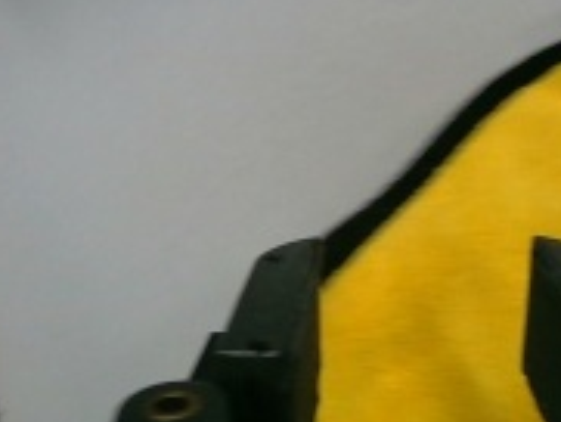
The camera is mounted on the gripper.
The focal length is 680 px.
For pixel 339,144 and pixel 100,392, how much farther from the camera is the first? Pixel 339,144 is 1.1 in farther back.
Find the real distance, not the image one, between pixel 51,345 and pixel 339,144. Roughly 3.9 in.
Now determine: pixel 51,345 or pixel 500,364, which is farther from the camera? Looks like pixel 51,345.
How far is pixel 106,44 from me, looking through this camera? I'd say 10.1 in.
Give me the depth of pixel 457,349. 6.0 in.
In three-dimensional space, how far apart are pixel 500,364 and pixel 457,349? Looks like 0.4 in.
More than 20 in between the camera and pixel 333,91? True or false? false
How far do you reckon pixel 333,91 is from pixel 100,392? Somewhere around 4.5 in.
